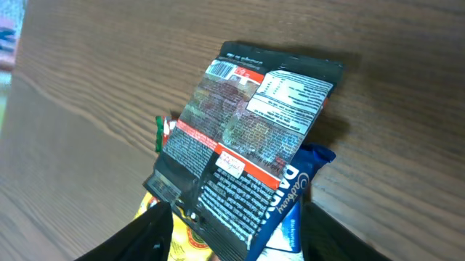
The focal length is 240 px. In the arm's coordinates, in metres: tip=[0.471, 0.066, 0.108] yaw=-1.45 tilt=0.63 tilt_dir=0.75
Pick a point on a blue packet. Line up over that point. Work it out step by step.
Blue packet: at (295, 206)
Where the gripper would land: (272, 185)
Gap right in the image ≈ 0.012 m
Gap up in the image ≈ -0.019 m
Image right, in the arm's axes = (cos(yaw), sin(yaw)) = (cos(-1.45), sin(-1.45)) = (0.121, -0.993)
Image up, in the arm's axes = (-sin(yaw), cos(yaw)) = (0.993, 0.121)
Move = gap right · image right + gap up · image up = 0.012 · (0.121, -0.993) + (-0.019) · (0.993, 0.121) = (-0.017, -0.014) m
Goal = tip + move = (0.471, 0.066) + (-0.017, -0.014) = (0.454, 0.052) m
Length of the move = √((-0.017)² + (-0.014)²) = 0.022 m
Lined up to begin with (within 0.02 m)? 0.022 ≥ 0.02, so no
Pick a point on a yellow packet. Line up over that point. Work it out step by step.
Yellow packet: at (178, 239)
Where the gripper would land: (272, 185)
Gap right in the image ≈ -0.083 m
Gap up in the image ≈ -0.054 m
Image right, in the arm's axes = (cos(yaw), sin(yaw)) = (cos(-1.45), sin(-1.45)) = (0.121, -0.993)
Image up, in the arm's axes = (-sin(yaw), cos(yaw)) = (0.993, 0.121)
Move = gap right · image right + gap up · image up = -0.083 · (0.121, -0.993) + (-0.054) · (0.993, 0.121) = (-0.064, 0.076) m
Goal = tip + move = (0.471, 0.066) + (-0.064, 0.076) = (0.407, 0.142) m
Length of the move = √((-0.064)² + 0.076²) = 0.099 m
Lined up to begin with (within 0.02 m)? 0.099 ≥ 0.02, so no
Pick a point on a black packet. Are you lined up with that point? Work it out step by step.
Black packet: at (247, 138)
Where the gripper would land: (272, 185)
Gap right in the image ≈ -0.021 m
Gap up in the image ≈ 0.032 m
Image right, in the arm's axes = (cos(yaw), sin(yaw)) = (cos(-1.45), sin(-1.45)) = (0.121, -0.993)
Image up, in the arm's axes = (-sin(yaw), cos(yaw)) = (0.993, 0.121)
Move = gap right · image right + gap up · image up = -0.021 · (0.121, -0.993) + 0.032 · (0.993, 0.121) = (0.029, 0.025) m
Goal = tip + move = (0.471, 0.066) + (0.029, 0.025) = (0.500, 0.091) m
Length of the move = √(0.029² + 0.025²) = 0.038 m
Lined up (within 0.02 m)? 0.038 ≥ 0.02, so no
